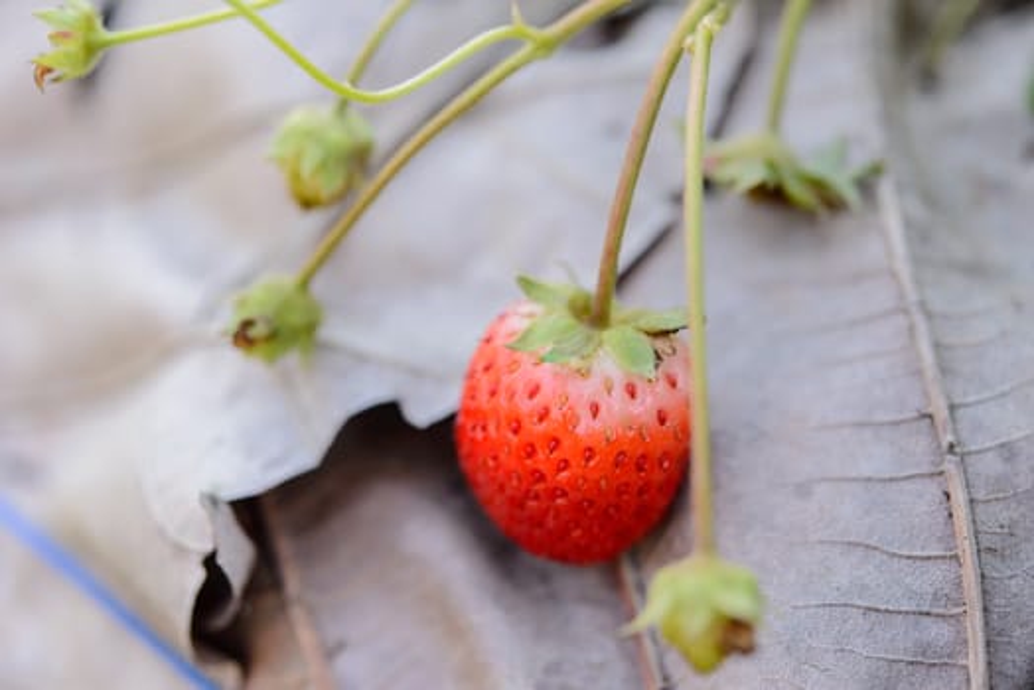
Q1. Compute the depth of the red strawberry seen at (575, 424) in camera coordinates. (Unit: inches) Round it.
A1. 9 inches

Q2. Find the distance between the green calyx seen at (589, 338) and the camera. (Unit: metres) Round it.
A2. 0.23 metres

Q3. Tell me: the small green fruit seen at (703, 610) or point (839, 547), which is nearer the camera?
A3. The small green fruit seen at (703, 610)

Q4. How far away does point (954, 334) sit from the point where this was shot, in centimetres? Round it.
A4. 25 centimetres

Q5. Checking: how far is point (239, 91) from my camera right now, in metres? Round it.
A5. 0.29 metres

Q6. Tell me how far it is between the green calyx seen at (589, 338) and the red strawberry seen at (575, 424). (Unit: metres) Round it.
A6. 0.01 metres

